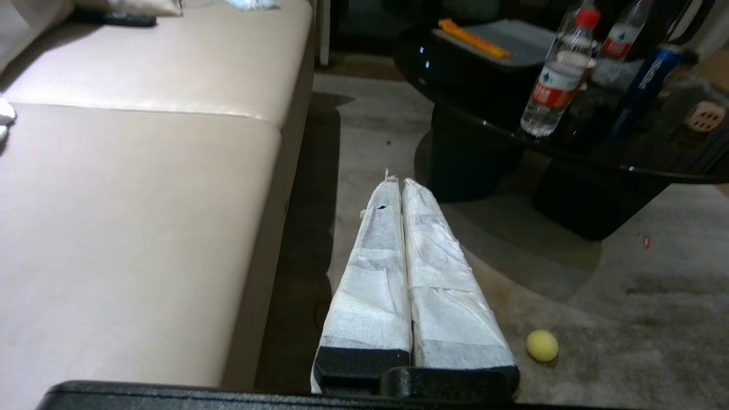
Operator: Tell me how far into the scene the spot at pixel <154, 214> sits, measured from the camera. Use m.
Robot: 0.443 m
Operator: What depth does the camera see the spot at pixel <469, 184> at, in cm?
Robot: 114.9 cm
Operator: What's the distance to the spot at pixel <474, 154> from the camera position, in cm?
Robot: 105.0 cm
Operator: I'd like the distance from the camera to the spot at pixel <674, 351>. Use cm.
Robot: 88.8 cm
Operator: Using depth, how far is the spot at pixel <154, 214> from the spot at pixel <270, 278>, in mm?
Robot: 243 mm
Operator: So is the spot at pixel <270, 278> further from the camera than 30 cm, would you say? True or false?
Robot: true
